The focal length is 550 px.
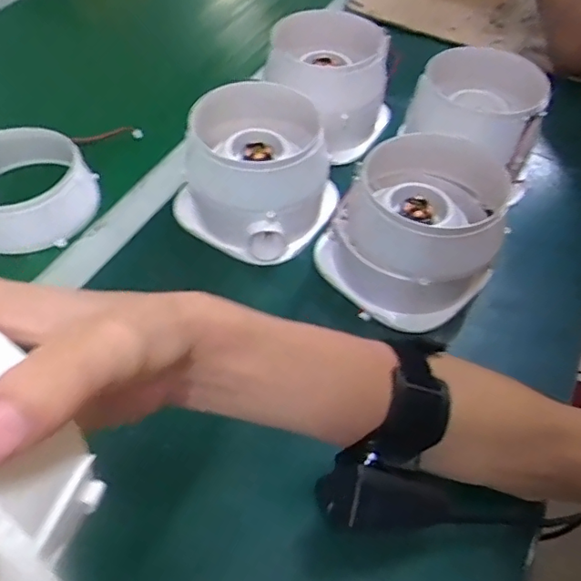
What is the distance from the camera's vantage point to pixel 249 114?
0.513 m

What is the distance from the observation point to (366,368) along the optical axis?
28.1 cm

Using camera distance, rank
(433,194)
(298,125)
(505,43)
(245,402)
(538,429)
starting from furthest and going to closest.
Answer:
(505,43) > (298,125) > (433,194) > (538,429) > (245,402)

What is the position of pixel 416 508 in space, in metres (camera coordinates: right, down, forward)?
(0.066, 0.114, 0.286)

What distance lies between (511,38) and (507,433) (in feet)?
2.101

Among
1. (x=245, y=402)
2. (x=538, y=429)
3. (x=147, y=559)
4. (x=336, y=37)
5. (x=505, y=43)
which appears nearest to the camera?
(x=245, y=402)

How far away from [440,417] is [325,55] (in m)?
0.431

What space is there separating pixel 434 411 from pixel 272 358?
0.309 ft

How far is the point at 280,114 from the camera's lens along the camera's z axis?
1.676ft

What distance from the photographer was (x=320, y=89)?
0.547 m

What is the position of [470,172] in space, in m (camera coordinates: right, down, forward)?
(0.157, -0.103, 0.476)

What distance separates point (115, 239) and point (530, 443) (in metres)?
0.384

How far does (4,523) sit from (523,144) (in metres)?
0.507

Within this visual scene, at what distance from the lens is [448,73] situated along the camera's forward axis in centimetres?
56.0

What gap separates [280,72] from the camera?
54.3cm

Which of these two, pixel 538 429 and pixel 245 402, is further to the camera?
pixel 538 429

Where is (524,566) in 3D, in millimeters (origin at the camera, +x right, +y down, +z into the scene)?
(151, 179, 352)

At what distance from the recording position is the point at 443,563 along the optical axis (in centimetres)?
36.6

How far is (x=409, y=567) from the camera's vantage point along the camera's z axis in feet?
1.208

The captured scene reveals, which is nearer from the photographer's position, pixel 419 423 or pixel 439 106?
pixel 419 423

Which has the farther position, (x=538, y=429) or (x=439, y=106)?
(x=439, y=106)

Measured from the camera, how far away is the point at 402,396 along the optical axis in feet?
0.922

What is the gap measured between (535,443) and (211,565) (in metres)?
0.219
